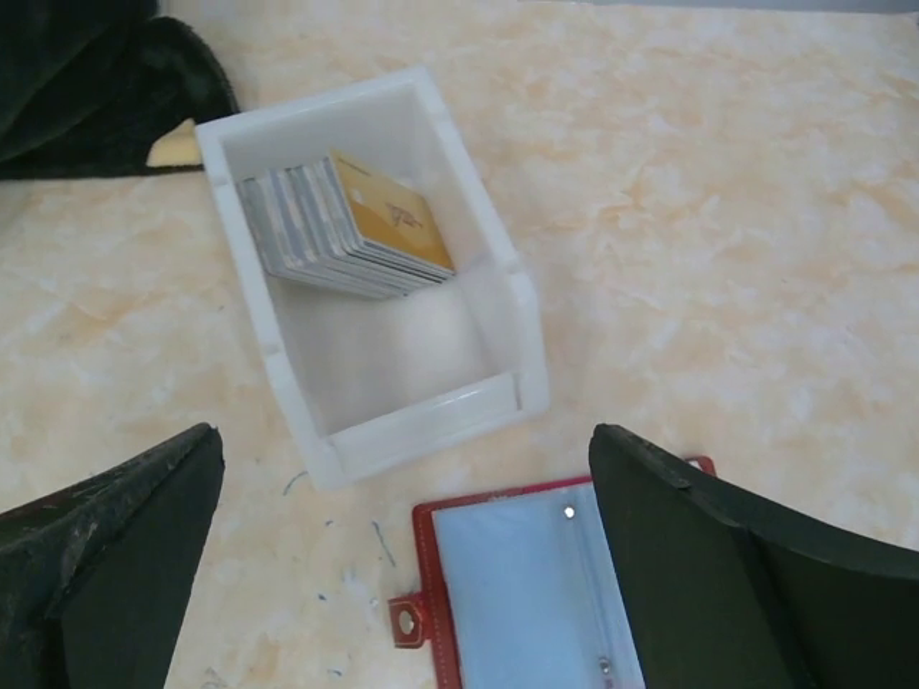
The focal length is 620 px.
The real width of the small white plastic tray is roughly 12.0 cm.
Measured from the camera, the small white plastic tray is 29.2 cm away.
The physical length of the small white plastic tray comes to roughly 18.3 cm.
